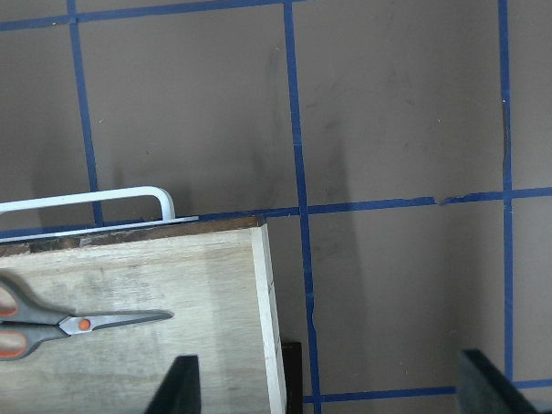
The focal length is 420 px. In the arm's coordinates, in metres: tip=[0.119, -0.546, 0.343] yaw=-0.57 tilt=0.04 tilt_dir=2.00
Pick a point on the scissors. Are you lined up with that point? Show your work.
Scissors: at (29, 324)
Where the gripper would land: (313, 233)
Gap right in the image ~ -0.273 m
Gap up in the image ~ -0.068 m
Image right, in the arm's axes = (cos(yaw), sin(yaw)) = (cos(-0.57), sin(-0.57)) = (0.842, -0.540)
Image up, in the arm's axes = (-sin(yaw), cos(yaw)) = (0.540, 0.842)
Move = gap right * image right + gap up * image up = -0.273 * (0.842, -0.540) + (-0.068) * (0.540, 0.842) = (-0.267, 0.090) m
Target = tip + move = (0.119, -0.546) + (-0.267, 0.090) = (-0.148, -0.456) m
Length of the move = sqrt((-0.267)**2 + 0.090**2) = 0.282 m
Lined up (within 0.02 m)? 0.282 >= 0.02, so no
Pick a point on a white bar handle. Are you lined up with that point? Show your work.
White bar handle: at (167, 206)
Where the gripper would land: (313, 233)
Gap right in the image ~ -0.126 m
Gap up in the image ~ 0.045 m
Image right, in the arm's axes = (cos(yaw), sin(yaw)) = (cos(-0.57), sin(-0.57)) = (0.842, -0.540)
Image up, in the arm's axes = (-sin(yaw), cos(yaw)) = (0.540, 0.842)
Move = gap right * image right + gap up * image up = -0.126 * (0.842, -0.540) + 0.045 * (0.540, 0.842) = (-0.082, 0.106) m
Target = tip + move = (0.119, -0.546) + (-0.082, 0.106) = (0.037, -0.440) m
Length of the move = sqrt((-0.082)**2 + 0.106**2) = 0.134 m
Lined up (within 0.02 m)? 0.134 >= 0.02, so no
